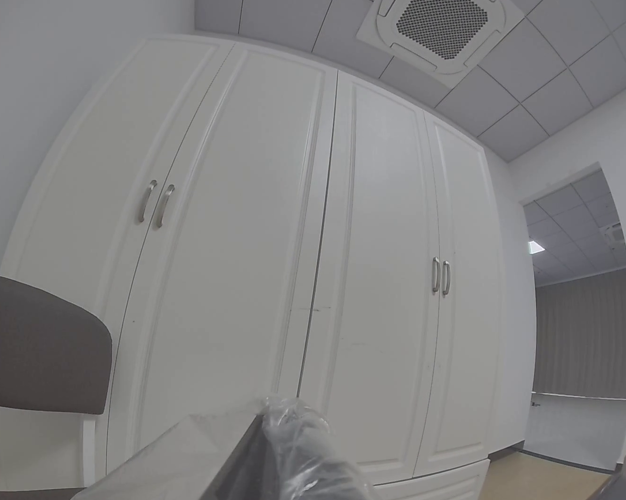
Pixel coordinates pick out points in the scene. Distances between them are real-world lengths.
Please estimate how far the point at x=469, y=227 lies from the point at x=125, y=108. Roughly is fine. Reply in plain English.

I get 47 in.

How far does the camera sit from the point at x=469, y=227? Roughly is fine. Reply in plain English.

Roughly 33 in.

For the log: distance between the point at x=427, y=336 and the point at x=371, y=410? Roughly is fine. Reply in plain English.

About 10 in, straight-line.

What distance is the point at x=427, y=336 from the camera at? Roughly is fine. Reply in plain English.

Estimated at 25 in.

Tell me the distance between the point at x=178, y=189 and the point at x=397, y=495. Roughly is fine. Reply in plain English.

About 39 in apart.

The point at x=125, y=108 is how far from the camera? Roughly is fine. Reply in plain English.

21 in or so.

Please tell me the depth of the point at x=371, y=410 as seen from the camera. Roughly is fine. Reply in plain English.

20 in, roughly.

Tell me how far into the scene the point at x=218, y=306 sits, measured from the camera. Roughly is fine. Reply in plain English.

I'd say 19 in.

